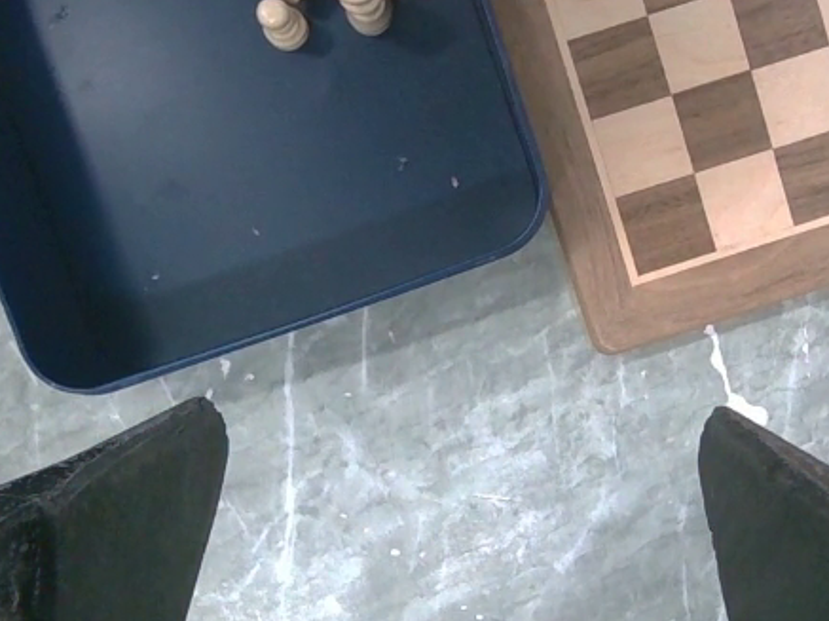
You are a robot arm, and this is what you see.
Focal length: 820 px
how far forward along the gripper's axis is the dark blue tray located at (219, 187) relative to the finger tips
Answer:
That'd be 15.9 cm.
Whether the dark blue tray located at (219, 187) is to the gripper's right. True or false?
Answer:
False
